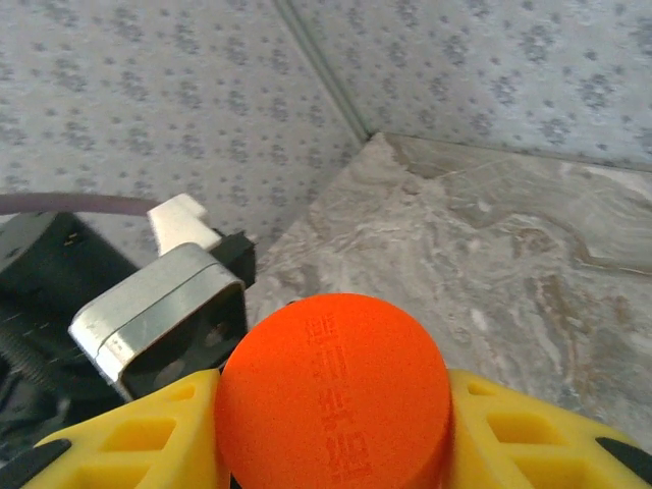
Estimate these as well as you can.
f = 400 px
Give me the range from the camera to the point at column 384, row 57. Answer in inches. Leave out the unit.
26.1

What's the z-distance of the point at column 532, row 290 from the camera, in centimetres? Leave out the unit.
45.0

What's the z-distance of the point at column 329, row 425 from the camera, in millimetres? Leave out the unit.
76

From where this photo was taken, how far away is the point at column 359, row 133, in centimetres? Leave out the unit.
88.8

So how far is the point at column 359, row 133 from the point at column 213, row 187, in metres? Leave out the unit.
0.345

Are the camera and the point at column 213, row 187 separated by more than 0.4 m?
Yes

